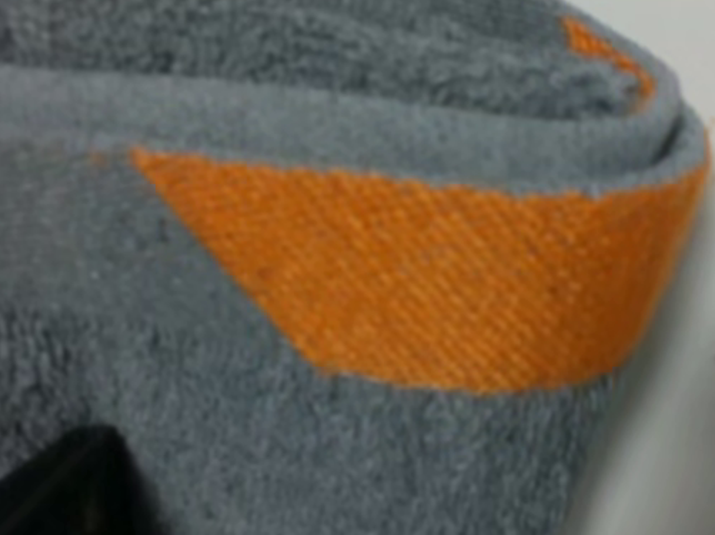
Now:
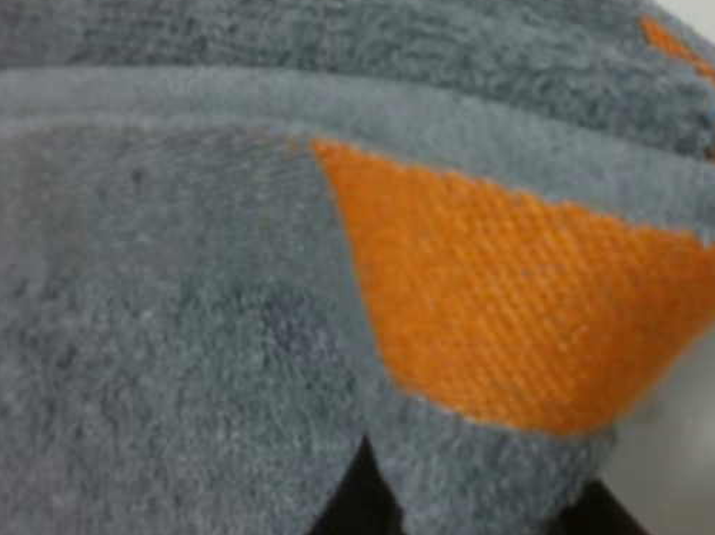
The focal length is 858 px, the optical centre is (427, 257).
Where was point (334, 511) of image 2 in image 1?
on the gripper
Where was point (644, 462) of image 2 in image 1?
out of view
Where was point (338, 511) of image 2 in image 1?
on the gripper
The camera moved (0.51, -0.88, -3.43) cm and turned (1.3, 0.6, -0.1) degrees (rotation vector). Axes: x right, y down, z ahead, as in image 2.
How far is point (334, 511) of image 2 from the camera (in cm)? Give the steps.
Same point in image 1: it moves with the camera, so can't triangulate
Estimated depth ≈ 9.1 cm
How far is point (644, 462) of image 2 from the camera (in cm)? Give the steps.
Same point in image 1: out of view, so can't triangulate
Estimated depth ≈ 15.5 cm
